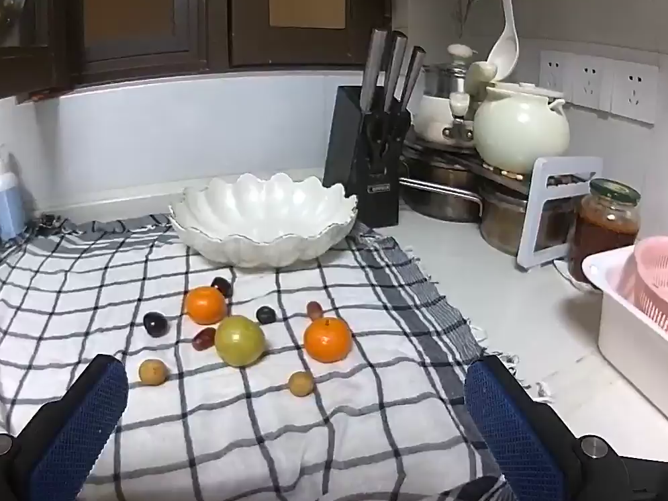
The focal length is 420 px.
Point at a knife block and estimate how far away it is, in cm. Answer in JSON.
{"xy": [355, 164], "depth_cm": 65.7}
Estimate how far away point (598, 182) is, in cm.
47.7
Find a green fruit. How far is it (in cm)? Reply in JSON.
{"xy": [240, 336], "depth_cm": 37.4}
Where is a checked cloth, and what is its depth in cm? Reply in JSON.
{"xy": [231, 497], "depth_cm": 27.0}
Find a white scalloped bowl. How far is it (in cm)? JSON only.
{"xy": [250, 221], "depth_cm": 70.3}
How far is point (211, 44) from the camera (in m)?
0.74
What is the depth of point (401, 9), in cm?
77.6
